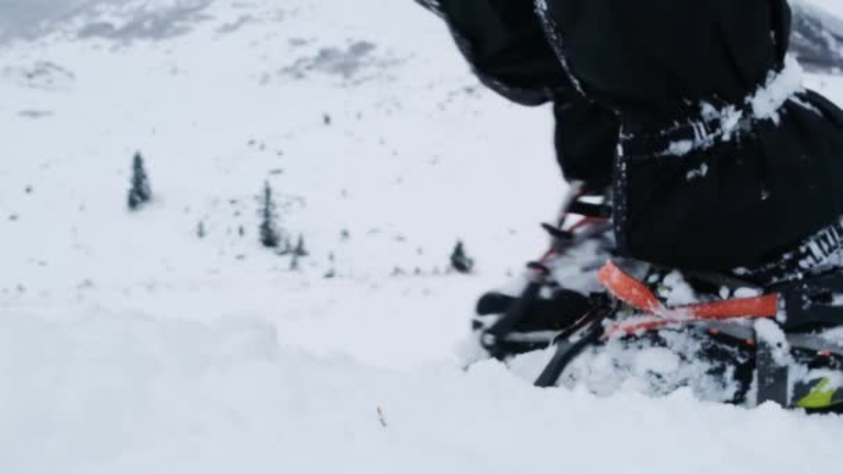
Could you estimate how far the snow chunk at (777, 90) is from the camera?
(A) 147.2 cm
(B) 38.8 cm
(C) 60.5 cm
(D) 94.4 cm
(D)
